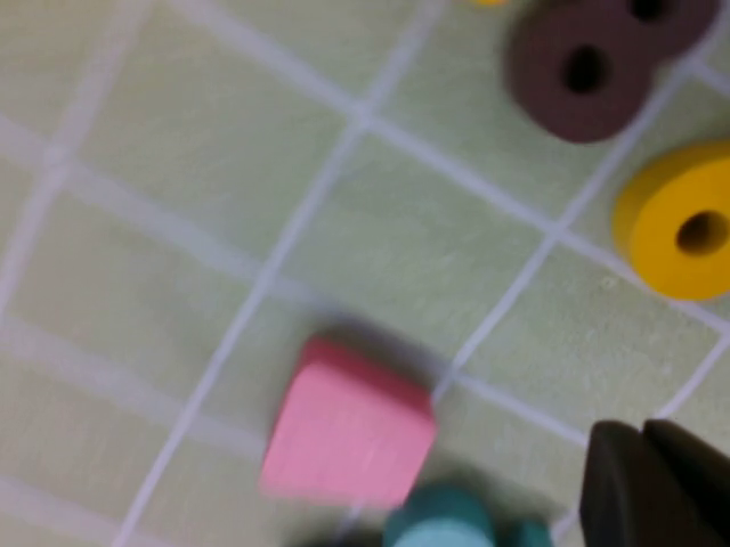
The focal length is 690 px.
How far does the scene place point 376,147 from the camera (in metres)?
0.131

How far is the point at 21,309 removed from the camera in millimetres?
150

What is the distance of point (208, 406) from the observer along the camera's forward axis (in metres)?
0.159

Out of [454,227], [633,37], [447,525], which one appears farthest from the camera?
[447,525]

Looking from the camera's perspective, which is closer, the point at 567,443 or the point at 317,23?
the point at 317,23

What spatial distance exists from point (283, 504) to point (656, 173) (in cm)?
11.5

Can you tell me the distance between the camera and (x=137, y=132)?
13.2 cm

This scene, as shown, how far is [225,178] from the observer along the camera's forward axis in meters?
0.134

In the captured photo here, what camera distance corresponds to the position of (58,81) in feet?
0.420

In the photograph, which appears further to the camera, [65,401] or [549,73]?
[65,401]

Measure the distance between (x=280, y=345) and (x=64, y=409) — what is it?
2.13 inches

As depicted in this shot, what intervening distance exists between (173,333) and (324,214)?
44 millimetres

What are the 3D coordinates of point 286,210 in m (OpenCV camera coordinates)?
(-0.014, -0.014, 0.137)

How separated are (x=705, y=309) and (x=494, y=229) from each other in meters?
0.050

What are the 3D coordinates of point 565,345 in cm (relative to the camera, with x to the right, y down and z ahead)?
(4.5, 1.4, 15.0)

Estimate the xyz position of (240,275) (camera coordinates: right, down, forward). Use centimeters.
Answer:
(-2.4, -0.1, 14.4)

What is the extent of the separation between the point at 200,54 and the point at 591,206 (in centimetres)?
8.0

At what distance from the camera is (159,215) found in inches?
5.47

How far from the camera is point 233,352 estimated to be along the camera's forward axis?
15.3 cm

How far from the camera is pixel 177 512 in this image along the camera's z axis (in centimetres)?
17.4

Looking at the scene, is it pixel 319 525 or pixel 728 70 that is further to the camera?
pixel 319 525

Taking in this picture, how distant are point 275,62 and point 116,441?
0.320 feet

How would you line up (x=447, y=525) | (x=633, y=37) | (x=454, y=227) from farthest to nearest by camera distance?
(x=447, y=525), (x=454, y=227), (x=633, y=37)
